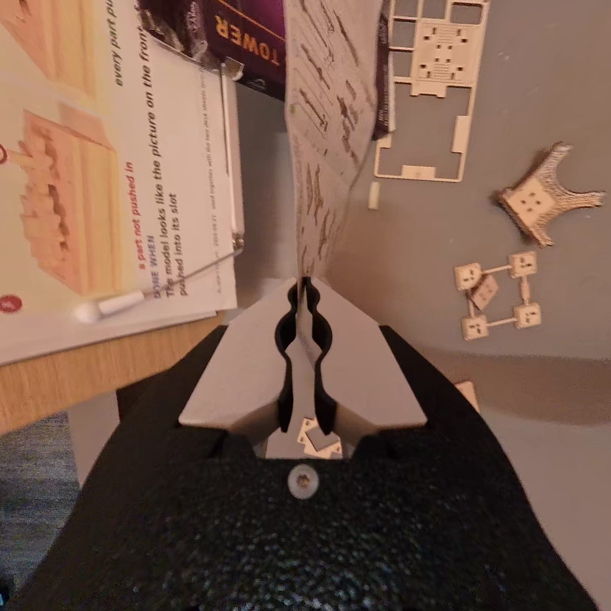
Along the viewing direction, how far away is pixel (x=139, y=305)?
around 13.4 cm
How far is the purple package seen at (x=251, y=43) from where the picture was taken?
around 14.9 cm
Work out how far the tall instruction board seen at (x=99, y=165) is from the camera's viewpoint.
around 11.7 cm
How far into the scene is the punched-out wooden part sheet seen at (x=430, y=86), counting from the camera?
around 24.9 cm
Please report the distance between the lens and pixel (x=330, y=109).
around 14.7 cm
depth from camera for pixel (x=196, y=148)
around 15.1 cm
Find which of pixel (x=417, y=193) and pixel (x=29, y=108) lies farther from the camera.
pixel (x=417, y=193)
